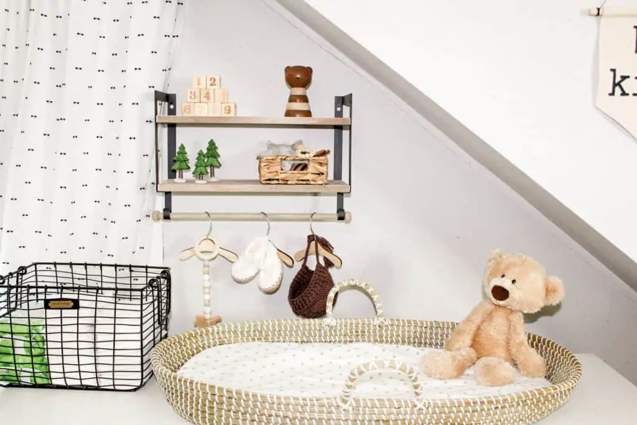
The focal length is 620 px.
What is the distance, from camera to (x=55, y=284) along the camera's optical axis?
1911 mm

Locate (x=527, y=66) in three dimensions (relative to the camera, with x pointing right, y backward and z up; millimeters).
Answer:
(490, -1449, 342)

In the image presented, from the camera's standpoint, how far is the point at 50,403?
5.01ft

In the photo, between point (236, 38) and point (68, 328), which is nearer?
point (68, 328)

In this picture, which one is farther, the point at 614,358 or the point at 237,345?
the point at 614,358

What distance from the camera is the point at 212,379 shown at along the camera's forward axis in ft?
5.23

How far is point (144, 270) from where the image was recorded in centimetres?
194

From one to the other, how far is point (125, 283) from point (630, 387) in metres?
1.47

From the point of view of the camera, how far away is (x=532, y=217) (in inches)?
80.3

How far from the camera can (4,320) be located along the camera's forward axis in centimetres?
168

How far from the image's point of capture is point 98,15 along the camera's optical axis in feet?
6.04

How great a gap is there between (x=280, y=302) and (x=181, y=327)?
0.34m

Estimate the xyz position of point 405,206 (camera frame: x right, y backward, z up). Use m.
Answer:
(0.29, -2.04, 0.02)

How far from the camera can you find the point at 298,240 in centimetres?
204

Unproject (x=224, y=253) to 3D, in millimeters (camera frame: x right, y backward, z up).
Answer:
(-295, -1940, -129)

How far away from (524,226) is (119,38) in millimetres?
1413

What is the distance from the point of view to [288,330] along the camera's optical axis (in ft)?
6.07

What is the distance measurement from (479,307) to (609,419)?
418mm

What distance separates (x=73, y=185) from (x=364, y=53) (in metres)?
0.98

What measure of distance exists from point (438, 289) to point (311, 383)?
66 centimetres
